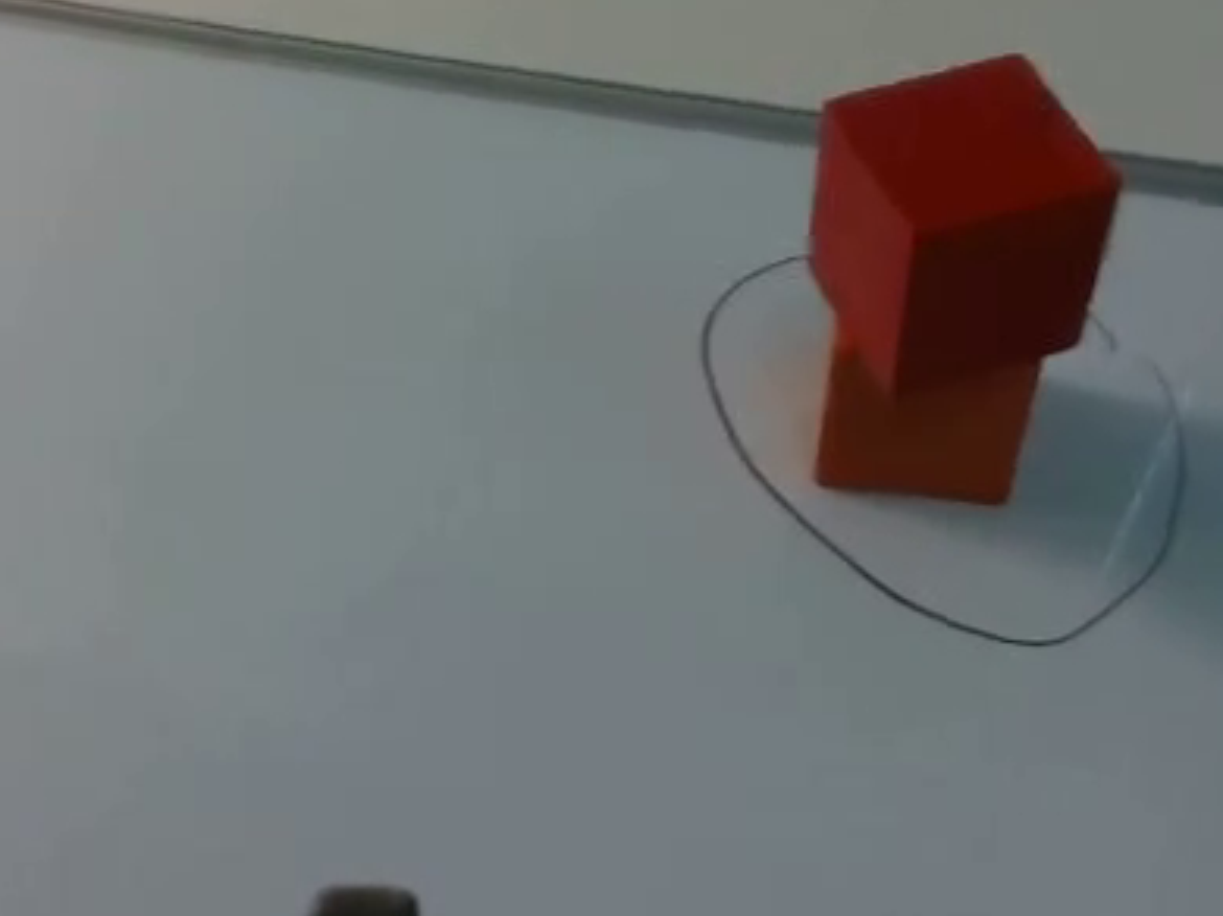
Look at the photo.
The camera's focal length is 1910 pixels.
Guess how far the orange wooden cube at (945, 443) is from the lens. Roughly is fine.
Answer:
roughly 47 cm
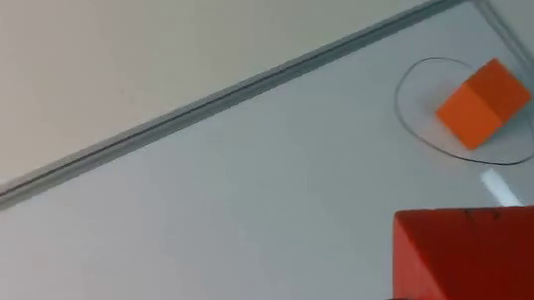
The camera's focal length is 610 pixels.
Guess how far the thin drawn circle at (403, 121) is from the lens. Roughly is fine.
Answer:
roughly 55 cm
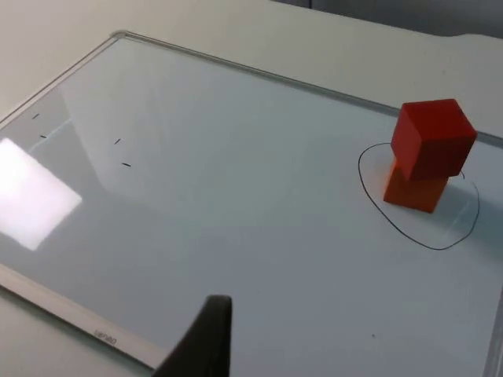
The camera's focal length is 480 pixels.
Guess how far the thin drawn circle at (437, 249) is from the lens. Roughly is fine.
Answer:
roughly 45 cm
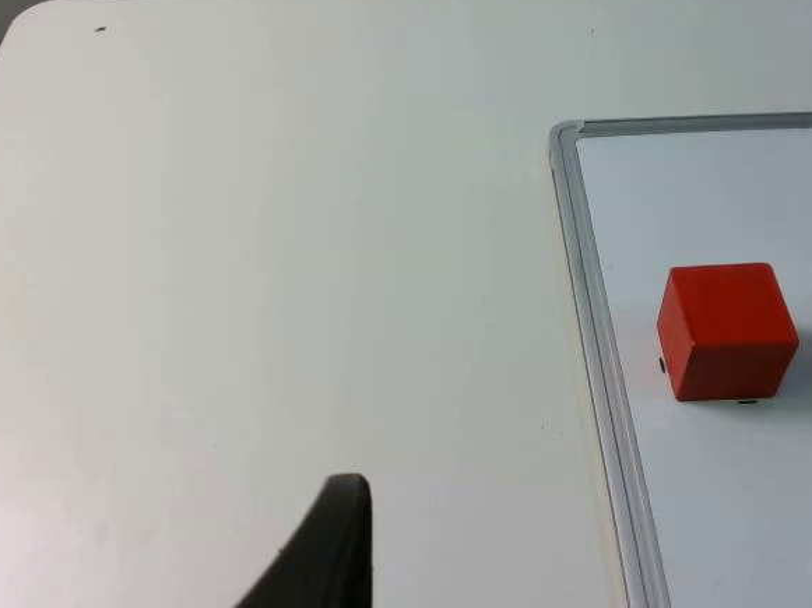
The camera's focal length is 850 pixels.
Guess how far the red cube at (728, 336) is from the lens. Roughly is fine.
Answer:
roughly 41 cm
